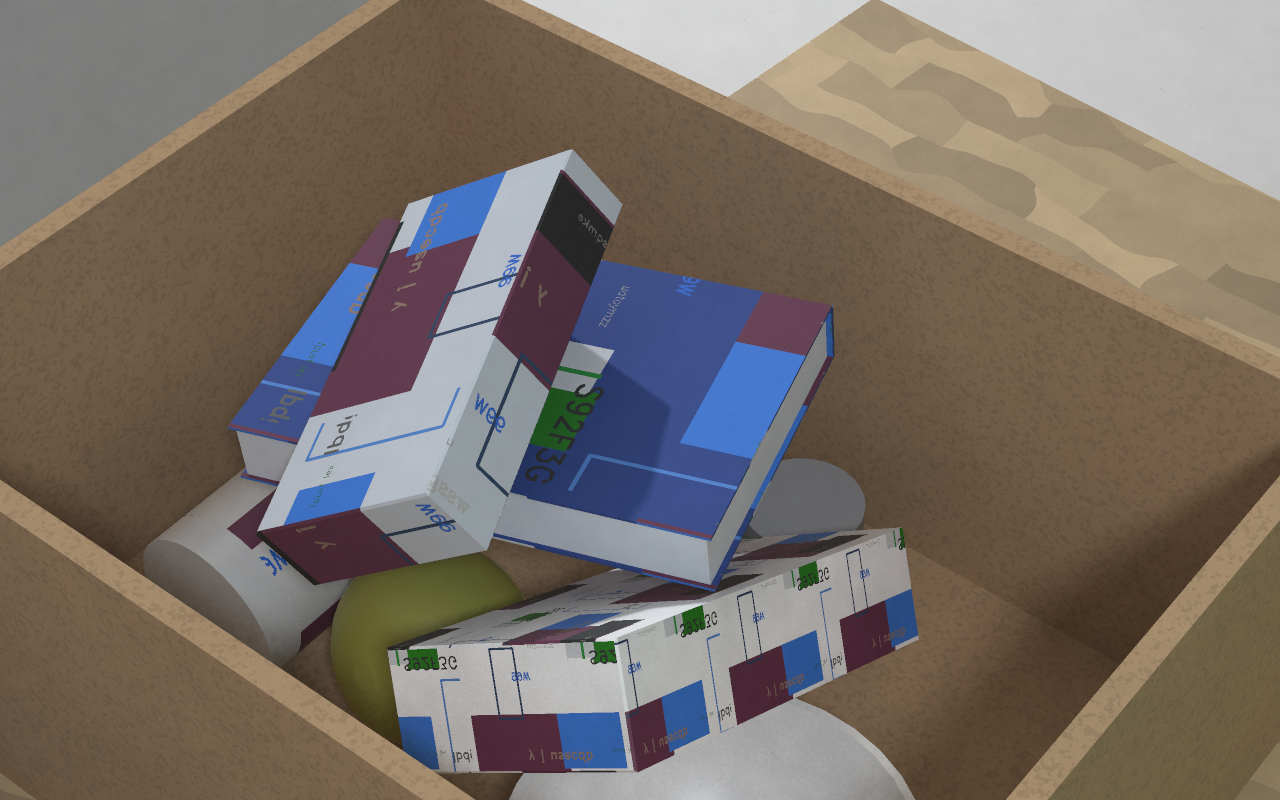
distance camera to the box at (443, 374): 765 millimetres
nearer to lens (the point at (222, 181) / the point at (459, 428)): the point at (459, 428)
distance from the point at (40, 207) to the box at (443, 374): 648 millimetres
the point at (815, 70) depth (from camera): 1178 millimetres
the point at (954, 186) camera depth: 1114 millimetres
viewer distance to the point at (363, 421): 777 millimetres
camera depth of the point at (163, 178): 865 millimetres
